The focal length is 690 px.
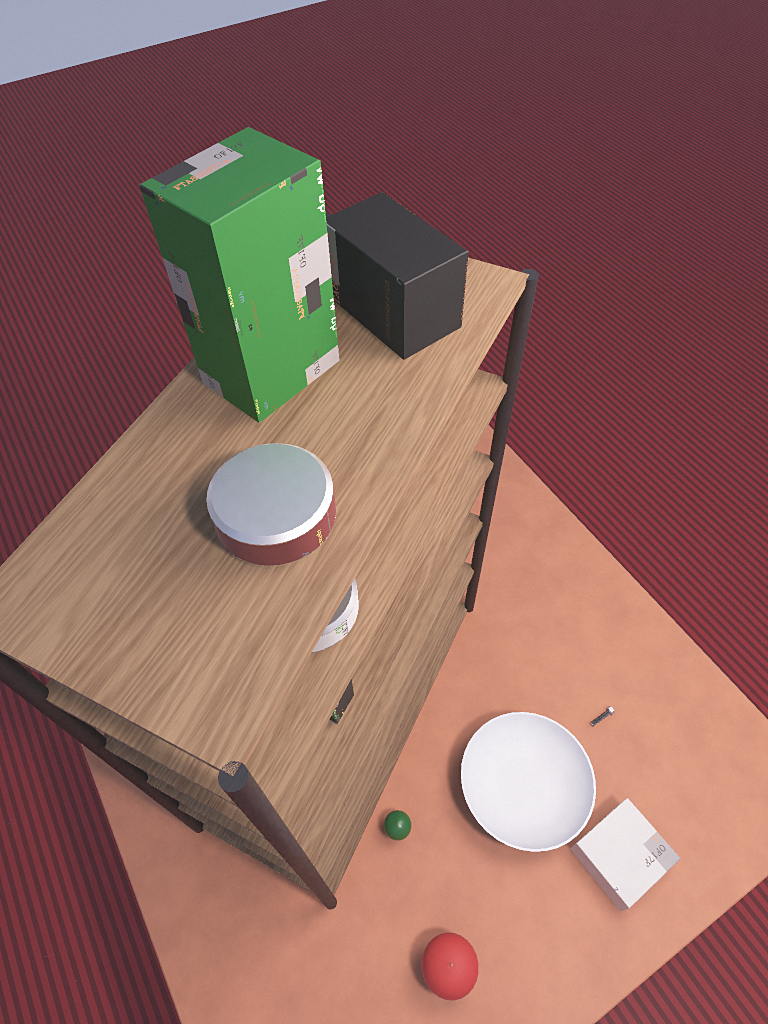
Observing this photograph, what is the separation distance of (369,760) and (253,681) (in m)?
0.548

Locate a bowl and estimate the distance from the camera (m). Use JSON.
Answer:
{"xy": [528, 781], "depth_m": 1.032}

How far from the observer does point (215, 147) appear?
1.476 feet

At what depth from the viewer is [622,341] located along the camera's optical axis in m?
2.515

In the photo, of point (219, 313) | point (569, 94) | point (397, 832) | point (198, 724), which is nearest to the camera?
point (198, 724)

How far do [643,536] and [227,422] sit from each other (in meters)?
1.744

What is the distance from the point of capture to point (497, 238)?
288.7 cm

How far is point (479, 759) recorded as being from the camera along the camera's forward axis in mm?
1036

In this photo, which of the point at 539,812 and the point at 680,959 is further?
the point at 680,959

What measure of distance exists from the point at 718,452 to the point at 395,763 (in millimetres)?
1672

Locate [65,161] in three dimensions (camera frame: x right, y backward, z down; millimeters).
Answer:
(-1524, -3299, -1677)

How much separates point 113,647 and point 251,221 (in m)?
0.279

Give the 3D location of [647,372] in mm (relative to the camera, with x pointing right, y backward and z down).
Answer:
(926, -2423, -490)

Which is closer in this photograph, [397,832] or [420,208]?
[397,832]

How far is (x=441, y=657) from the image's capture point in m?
1.140

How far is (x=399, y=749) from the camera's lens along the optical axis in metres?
1.056

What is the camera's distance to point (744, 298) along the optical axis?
264.0 centimetres

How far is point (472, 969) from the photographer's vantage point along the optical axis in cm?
85.5
